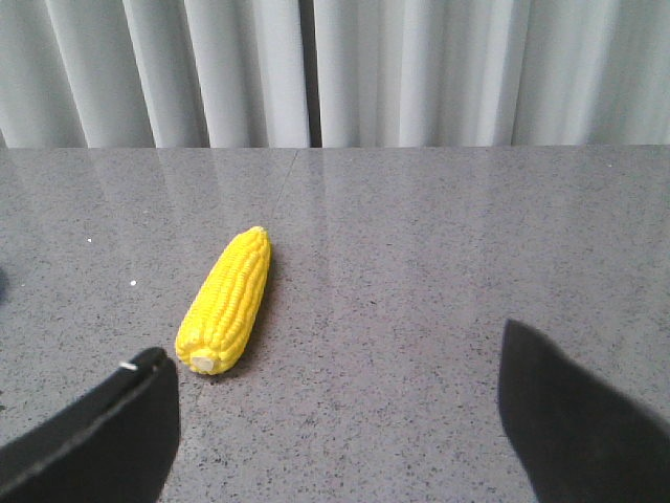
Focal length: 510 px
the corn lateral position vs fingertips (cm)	left by 9
